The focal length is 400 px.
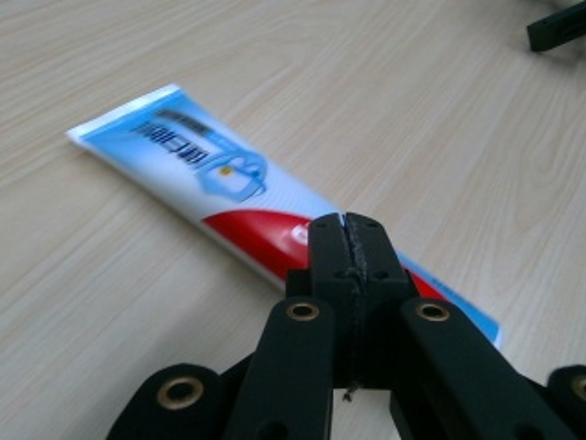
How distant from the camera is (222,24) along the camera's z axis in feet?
0.82

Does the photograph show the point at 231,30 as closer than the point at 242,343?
No

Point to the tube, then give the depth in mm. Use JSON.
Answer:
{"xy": [222, 178], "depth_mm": 161}

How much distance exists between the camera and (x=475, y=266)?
0.613ft

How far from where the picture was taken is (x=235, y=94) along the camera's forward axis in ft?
0.72

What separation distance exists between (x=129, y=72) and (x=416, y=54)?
0.19 meters

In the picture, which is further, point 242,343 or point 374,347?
point 242,343

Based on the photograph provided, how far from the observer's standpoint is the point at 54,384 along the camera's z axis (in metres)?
0.13

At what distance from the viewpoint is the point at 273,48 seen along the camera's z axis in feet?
0.81

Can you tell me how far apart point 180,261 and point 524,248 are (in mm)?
168

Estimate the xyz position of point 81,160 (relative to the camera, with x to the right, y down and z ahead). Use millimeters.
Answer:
(-95, -27, 181)

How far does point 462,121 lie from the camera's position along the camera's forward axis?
0.24 meters

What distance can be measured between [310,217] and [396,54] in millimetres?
174

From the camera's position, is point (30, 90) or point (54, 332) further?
point (30, 90)

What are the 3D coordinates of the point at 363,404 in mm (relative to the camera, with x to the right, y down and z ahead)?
(26, 67, 144)

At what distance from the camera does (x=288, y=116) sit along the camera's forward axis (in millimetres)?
218

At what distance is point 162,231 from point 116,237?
1.8 centimetres

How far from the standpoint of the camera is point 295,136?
21.1 cm
